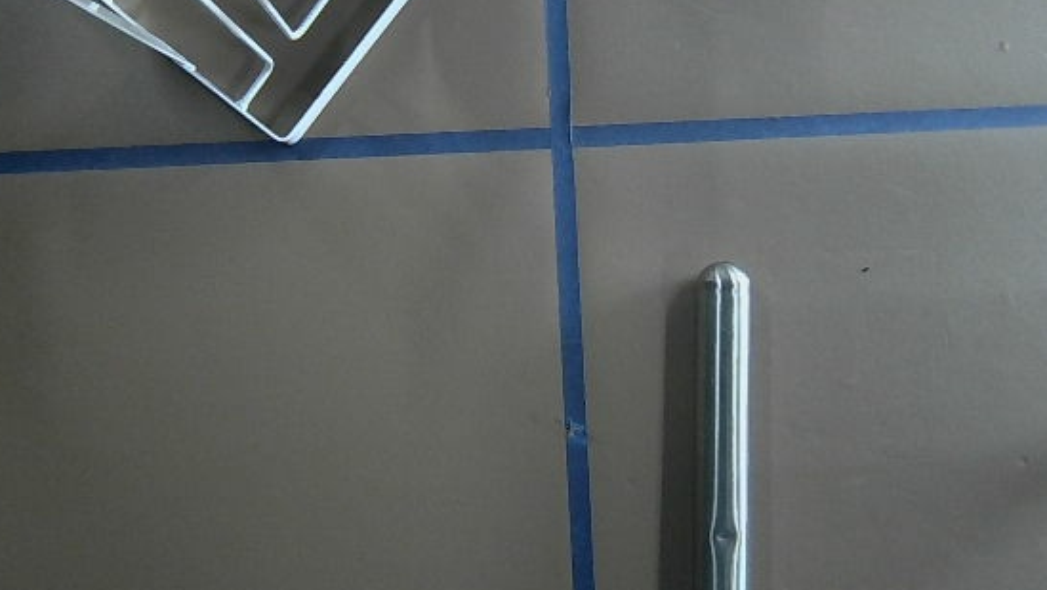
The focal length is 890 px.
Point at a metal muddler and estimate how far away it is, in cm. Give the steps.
Pixel: (721, 489)
Edge pixels: (697, 479), (746, 479)
Size in the image = 746 - 697 = 49 px
Physical size ~ 2.1 cm
Distance = focal length * physical size / size in the image = 890 * 2.1 / 49 = 38.1 cm
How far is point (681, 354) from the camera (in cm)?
40.4
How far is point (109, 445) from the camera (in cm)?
39.7
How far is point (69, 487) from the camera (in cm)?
39.6
